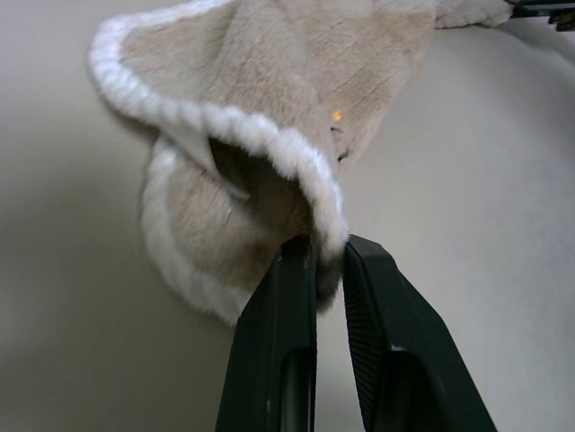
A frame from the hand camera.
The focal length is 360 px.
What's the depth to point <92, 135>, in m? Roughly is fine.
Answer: 0.12
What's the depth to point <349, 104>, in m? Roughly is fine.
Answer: 0.14
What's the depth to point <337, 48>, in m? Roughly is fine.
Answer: 0.15
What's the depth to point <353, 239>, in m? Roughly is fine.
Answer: 0.09
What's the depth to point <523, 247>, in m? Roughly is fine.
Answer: 0.18
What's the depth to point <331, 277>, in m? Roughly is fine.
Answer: 0.09
